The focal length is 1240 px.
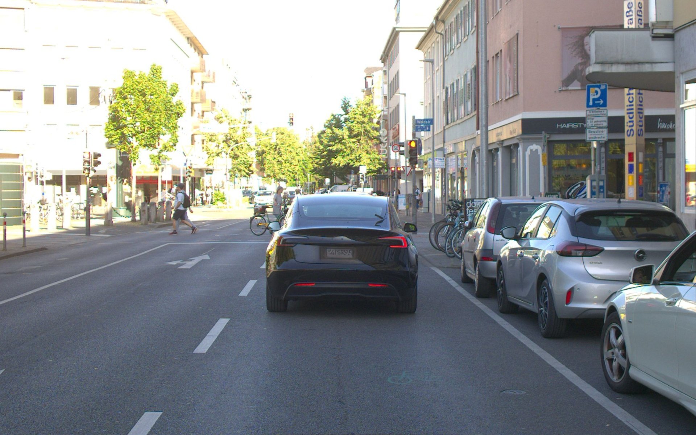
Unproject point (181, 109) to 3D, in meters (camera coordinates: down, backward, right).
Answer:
(-5.56, -67.13, -8.89)

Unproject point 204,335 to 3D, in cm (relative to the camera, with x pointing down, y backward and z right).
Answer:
(126, -1293, -147)

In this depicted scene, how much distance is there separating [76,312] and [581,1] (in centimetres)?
3002

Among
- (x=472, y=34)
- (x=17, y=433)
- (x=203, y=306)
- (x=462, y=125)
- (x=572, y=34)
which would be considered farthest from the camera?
(x=462, y=125)

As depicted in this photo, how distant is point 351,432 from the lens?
7.95m

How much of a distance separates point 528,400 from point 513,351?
2.76m

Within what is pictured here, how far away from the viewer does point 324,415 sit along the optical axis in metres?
8.52

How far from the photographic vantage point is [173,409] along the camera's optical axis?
8637 mm

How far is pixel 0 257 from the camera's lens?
28.5m

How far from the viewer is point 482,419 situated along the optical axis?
835cm

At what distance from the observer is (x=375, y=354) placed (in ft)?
38.1

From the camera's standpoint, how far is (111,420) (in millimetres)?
8206

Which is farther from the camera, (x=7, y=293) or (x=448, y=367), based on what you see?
(x=7, y=293)

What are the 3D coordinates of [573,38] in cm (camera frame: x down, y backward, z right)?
(-585, -4191, 769)

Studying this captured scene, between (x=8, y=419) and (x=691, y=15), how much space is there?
708 inches

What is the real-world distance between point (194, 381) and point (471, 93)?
172 ft

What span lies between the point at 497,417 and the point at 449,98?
66949mm

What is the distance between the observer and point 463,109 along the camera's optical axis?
66125 millimetres

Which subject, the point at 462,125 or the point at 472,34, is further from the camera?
the point at 462,125

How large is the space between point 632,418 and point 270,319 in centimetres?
673

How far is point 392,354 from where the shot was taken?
38.2ft

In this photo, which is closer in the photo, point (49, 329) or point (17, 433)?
point (17, 433)

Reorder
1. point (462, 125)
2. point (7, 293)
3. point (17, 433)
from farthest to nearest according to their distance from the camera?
1. point (462, 125)
2. point (7, 293)
3. point (17, 433)
